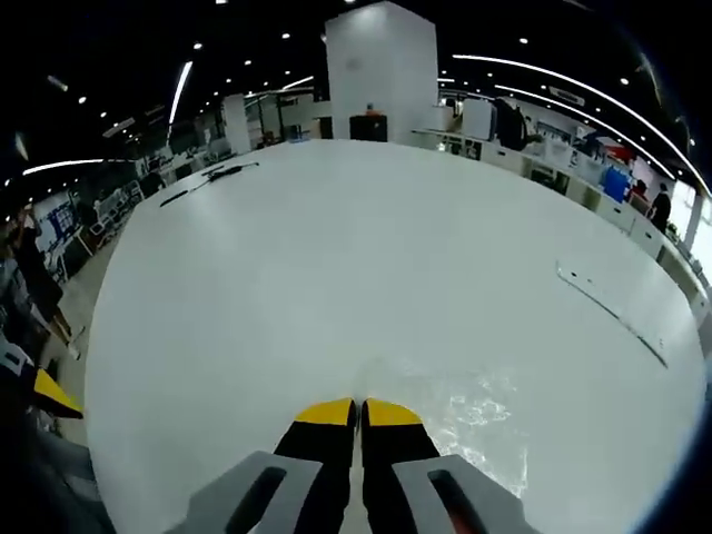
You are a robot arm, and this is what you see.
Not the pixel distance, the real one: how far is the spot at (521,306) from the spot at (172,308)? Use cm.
Just about 39 centimeters.
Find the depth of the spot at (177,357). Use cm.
17 centimeters from the camera.
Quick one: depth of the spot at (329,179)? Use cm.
Roughly 53 centimeters.
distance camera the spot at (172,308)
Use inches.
It's 8 inches away.
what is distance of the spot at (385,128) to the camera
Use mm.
Close to 1772 millimeters.
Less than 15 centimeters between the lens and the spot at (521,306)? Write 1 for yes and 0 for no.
0
